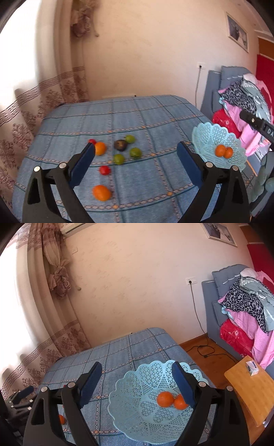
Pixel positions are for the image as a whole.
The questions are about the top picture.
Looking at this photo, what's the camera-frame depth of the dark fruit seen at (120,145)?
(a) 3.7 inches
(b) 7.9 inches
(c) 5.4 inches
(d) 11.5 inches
d
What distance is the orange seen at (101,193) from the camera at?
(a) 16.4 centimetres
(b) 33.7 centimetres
a
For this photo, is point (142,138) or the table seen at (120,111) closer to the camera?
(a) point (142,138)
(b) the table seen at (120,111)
a
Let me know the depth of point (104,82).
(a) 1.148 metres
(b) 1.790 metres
a
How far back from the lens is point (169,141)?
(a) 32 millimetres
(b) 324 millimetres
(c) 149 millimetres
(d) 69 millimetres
b
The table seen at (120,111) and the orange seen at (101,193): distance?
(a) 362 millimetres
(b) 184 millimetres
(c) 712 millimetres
a
